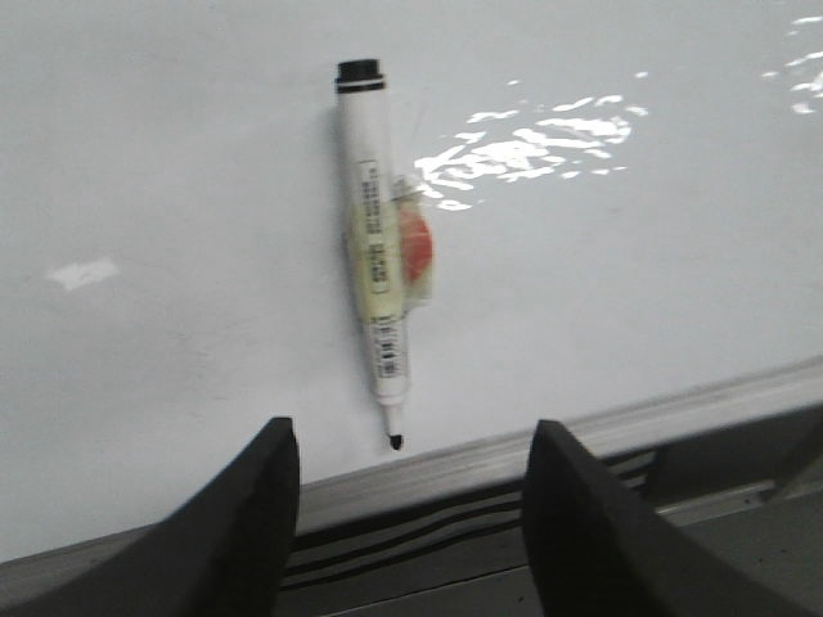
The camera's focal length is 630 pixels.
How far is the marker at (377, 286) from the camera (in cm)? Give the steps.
Real size: about 13.6 cm
Endpoints: (359, 61), (391, 446)
Size in pixels = sqrt((391 - 359)^2 + (446 - 61)^2) = 386 px
Distance from the camera = focal length * real size / size in pixels = 630 * 13.6 / 386 = 22.2 cm
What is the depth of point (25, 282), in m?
0.22
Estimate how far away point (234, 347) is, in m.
0.23
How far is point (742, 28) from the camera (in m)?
0.22
